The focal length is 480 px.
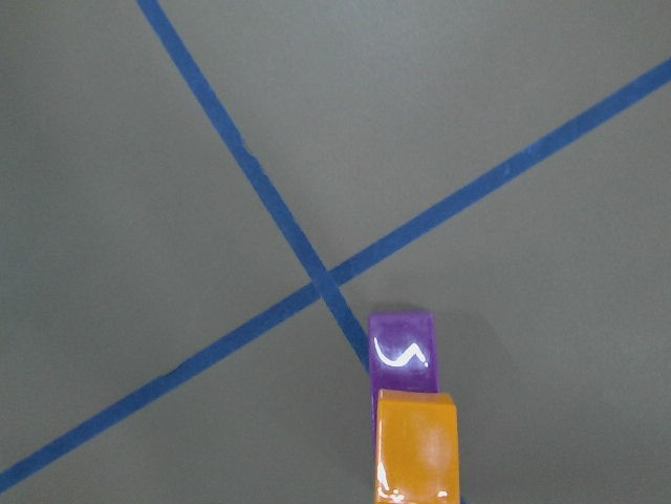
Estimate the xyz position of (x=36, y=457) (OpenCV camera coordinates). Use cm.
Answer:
(-19.1, 13.1, 30.7)

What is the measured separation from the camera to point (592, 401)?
26.0cm

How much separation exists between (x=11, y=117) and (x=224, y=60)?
15.0 centimetres

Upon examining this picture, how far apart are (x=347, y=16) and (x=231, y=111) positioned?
0.090 m

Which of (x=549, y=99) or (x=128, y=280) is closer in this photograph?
(x=549, y=99)

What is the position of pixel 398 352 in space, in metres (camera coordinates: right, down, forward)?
(0.032, 0.052, 0.246)

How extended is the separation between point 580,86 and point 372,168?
0.400 ft

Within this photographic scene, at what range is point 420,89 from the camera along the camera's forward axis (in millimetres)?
280

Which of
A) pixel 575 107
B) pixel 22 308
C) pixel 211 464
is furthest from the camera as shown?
pixel 22 308

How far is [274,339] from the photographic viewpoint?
28.8 centimetres

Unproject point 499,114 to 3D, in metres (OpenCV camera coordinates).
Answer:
(0.092, -0.076, 0.273)

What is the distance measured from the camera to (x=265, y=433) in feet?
0.941

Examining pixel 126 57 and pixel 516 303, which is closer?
pixel 516 303

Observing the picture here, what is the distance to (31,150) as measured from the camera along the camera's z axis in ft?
1.032

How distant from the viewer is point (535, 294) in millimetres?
267

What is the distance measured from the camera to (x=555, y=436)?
0.861 feet

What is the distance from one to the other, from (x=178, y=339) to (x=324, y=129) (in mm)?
155

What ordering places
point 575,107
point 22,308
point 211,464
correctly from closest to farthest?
point 575,107 → point 211,464 → point 22,308

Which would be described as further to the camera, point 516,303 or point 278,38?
point 278,38

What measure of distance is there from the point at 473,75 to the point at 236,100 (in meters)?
0.141

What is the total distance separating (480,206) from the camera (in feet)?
0.894

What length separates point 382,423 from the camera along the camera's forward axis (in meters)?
0.202

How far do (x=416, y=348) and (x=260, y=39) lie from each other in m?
0.204
